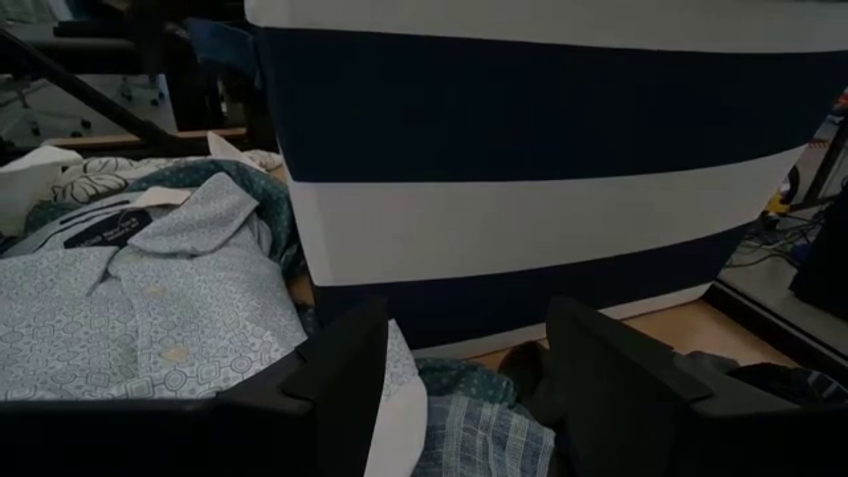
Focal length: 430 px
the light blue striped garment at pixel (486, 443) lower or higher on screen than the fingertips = Lower.
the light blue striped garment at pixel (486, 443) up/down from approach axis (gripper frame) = Down by 11.1 cm.
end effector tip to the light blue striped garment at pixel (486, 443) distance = 13.0 cm.
